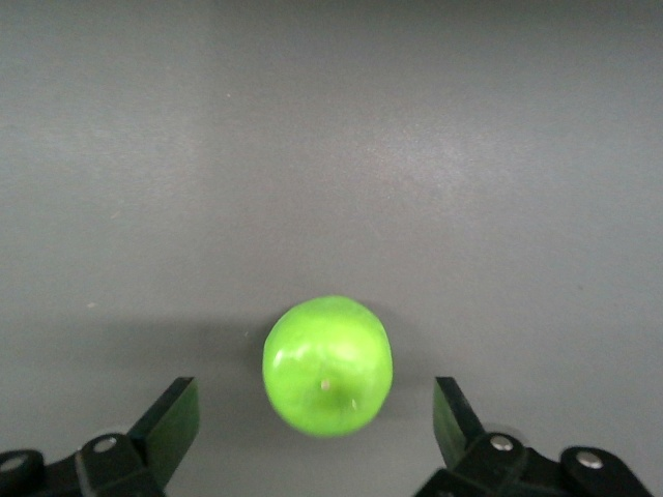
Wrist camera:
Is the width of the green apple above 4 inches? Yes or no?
No.

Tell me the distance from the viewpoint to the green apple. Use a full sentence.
The picture puts the green apple at a depth of 7.8 inches.

